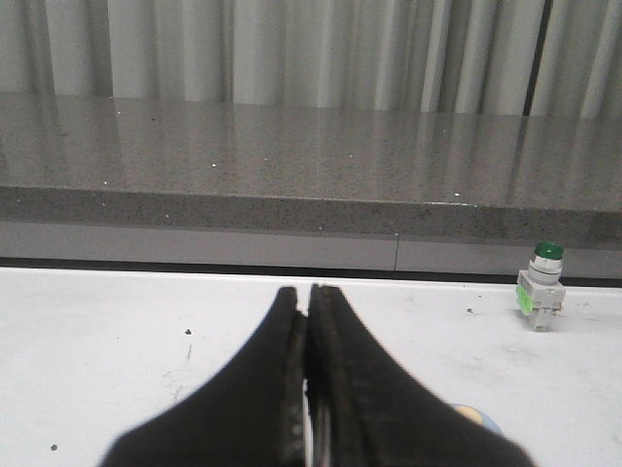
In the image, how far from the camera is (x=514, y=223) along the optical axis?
518 millimetres

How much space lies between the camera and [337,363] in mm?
84

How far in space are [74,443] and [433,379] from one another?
0.880 feet

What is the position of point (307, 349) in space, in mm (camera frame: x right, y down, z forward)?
(-1, 31, 109)

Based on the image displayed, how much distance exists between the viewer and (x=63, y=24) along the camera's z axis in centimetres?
105.5

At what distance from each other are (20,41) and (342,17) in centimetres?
72.4

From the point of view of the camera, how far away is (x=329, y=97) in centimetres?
111.0

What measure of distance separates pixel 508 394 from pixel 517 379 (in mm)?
22

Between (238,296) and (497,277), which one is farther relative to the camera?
(497,277)

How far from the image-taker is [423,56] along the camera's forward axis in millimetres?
1088

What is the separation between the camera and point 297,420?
0.07 m

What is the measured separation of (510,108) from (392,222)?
74.5 cm

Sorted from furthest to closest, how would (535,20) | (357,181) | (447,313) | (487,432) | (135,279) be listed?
(535,20), (357,181), (135,279), (447,313), (487,432)

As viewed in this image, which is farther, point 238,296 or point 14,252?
point 14,252

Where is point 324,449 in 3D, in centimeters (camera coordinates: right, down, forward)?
(0.2, 4.1, 8.3)

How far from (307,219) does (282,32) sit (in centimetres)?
73.2

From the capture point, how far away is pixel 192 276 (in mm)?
535

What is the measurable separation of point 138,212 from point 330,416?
1.571 ft

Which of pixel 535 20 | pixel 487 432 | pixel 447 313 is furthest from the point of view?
pixel 535 20

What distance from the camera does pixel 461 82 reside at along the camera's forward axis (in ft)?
3.62

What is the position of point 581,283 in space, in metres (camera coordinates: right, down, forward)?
(0.311, 0.083, 0.553)

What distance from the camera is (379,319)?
1.548 ft
